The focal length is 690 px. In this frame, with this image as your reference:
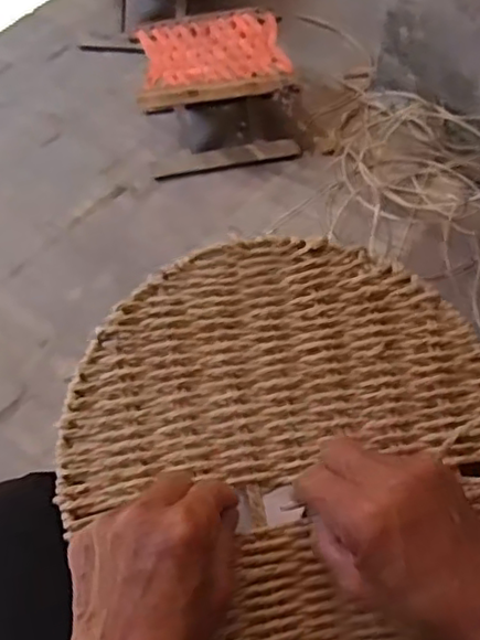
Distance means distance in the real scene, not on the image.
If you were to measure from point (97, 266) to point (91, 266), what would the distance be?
12mm

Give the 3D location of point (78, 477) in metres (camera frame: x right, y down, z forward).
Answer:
(-0.098, 0.097, 0.415)

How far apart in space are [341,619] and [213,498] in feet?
0.40

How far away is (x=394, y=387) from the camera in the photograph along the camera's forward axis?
0.44 metres

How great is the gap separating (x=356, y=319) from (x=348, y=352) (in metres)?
0.02

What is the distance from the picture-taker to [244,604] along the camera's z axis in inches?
15.78

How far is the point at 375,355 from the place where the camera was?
44.3 cm

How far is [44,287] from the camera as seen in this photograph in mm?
1212

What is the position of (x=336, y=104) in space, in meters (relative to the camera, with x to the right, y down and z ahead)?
(0.191, -0.426, 1.430)

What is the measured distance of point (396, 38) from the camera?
1360mm

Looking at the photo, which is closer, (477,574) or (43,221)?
(477,574)

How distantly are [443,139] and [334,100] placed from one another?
22.8 cm

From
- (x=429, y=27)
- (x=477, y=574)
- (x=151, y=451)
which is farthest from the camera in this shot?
(x=429, y=27)

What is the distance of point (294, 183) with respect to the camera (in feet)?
4.44

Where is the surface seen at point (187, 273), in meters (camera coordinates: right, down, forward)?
(-0.034, -0.029, 0.451)

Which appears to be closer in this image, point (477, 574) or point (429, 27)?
point (477, 574)

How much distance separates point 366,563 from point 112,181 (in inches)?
45.80

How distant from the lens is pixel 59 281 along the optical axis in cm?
121.7

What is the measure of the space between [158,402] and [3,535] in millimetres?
121

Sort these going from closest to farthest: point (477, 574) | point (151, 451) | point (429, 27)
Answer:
point (477, 574), point (151, 451), point (429, 27)

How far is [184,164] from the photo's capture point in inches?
54.14

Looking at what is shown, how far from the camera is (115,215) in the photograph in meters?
1.32
